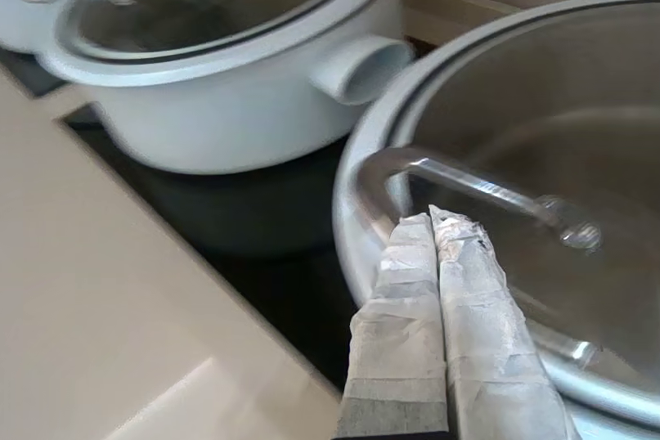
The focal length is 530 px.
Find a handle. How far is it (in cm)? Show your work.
Location: (361, 66)
Edge pixels: (332, 98), (388, 38)
Apparent size = sqrt((388 - 332)**2 + (98 - 38)**2) = 82 px
True size ~ 6.6 cm
Distance from the camera = focal length * true size / apparent size = 530 * 6.6 / 82 = 42.7 cm
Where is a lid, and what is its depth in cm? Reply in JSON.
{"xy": [209, 2], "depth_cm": 57.2}
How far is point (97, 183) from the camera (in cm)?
50.6
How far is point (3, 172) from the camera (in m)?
0.55
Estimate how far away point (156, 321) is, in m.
0.38
